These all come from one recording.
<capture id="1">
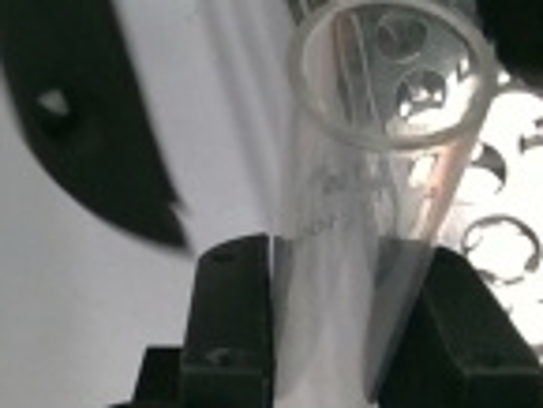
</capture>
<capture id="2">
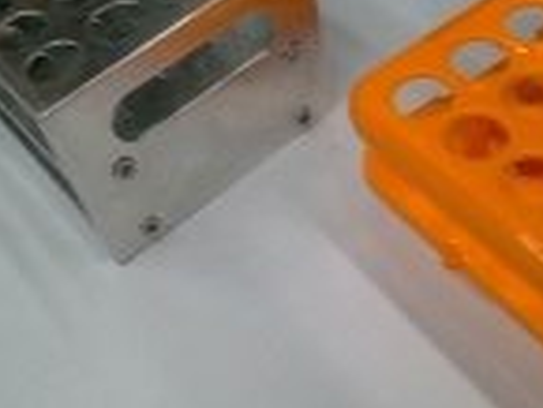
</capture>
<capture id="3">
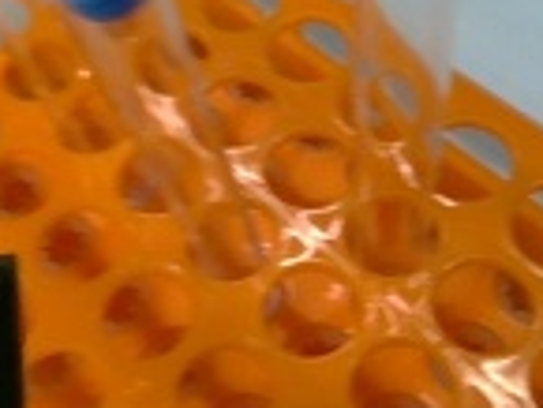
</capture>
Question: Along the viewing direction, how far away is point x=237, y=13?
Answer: 7.7 in

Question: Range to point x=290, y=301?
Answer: 6.1 in

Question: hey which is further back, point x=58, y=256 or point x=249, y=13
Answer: Point x=249, y=13

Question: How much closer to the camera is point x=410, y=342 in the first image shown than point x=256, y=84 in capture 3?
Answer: 3.7 in

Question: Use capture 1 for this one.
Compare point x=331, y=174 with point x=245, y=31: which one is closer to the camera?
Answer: Point x=331, y=174

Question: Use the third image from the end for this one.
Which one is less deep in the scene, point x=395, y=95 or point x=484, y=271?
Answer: Point x=395, y=95

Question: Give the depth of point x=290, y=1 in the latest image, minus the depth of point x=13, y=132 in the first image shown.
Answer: -4.5 in

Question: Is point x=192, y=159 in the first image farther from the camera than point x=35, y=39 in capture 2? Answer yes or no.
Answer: Yes

